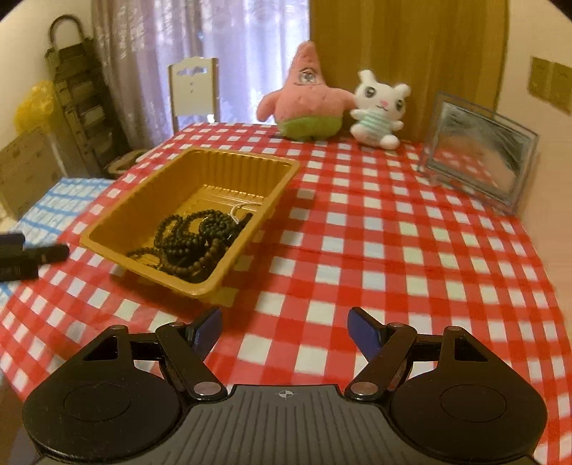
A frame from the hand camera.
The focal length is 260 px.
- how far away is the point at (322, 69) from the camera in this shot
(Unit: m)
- 0.547 m
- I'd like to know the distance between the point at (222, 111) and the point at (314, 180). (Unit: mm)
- 1338 mm
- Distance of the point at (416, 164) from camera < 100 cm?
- yes
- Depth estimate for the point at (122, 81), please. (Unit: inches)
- 57.7 in
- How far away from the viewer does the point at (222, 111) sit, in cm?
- 148.5 cm
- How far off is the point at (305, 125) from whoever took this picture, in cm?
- 54.3 cm
